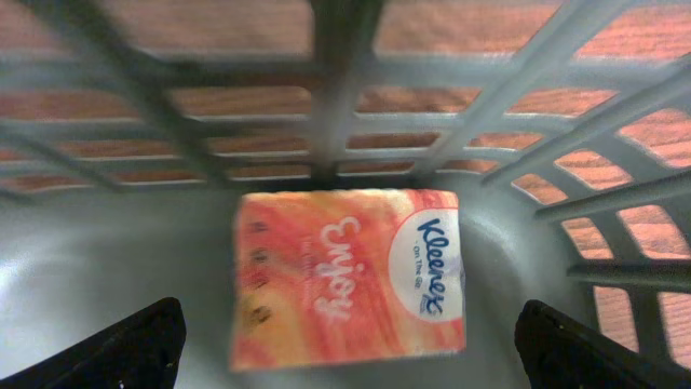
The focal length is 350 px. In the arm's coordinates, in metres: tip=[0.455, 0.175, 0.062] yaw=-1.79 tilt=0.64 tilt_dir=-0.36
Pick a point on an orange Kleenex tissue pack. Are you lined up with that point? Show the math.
Orange Kleenex tissue pack: pixel (348, 275)
Spot straight below the gripper: (339, 311)
Error right in the image: about 0.002 m
Error up in the image: about 0.012 m
Image right, in the arm's axes = (cos(yaw), sin(yaw)) = (cos(-1.79), sin(-1.79)) = (-0.217, -0.976)
Image up, in the arm's axes = (-sin(yaw), cos(yaw)) = (0.976, -0.217)
Move = error right * image right + error up * image up = 0.002 * (-0.217, -0.976) + 0.012 * (0.976, -0.217) = (0.011, -0.005) m
Goal = tip + move = (0.455, 0.175) + (0.011, -0.005) = (0.466, 0.170) m
Length of the move = sqrt(0.011^2 + (-0.005)^2) = 0.012 m
Lined up (within 0.02 m)? 0.012 < 0.02, so yes
